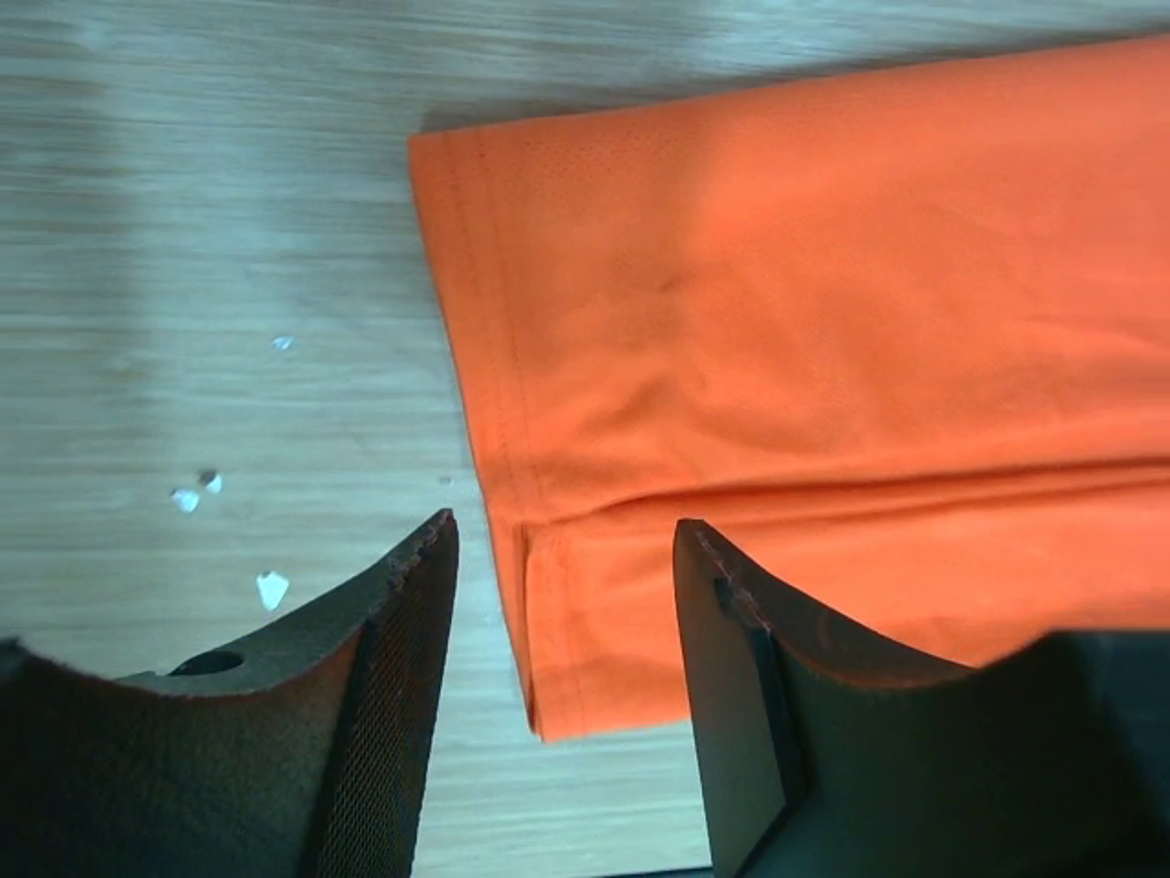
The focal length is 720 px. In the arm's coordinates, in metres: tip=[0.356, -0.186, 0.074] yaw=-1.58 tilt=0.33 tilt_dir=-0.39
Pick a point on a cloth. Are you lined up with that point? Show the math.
Cloth: at (847, 319)
Spot straight below the gripper: (545, 398)
Error right in the image ~ 0.082 m
Error up in the image ~ 0.021 m
Image right, in the arm's axes = (cos(yaw), sin(yaw)) = (cos(-1.58), sin(-1.58)) = (-0.009, -1.000)
Image up, in the arm's axes = (-sin(yaw), cos(yaw)) = (1.000, -0.009)
Move = error right * image right + error up * image up = 0.082 * (-0.009, -1.000) + 0.021 * (1.000, -0.009) = (0.020, -0.082) m
Goal = tip + move = (0.356, -0.186) + (0.020, -0.082) = (0.376, -0.268) m
Length of the move = sqrt(0.020**2 + (-0.082)**2) = 0.084 m
Lined up (within 0.02 m)? 0.084 >= 0.02, so no
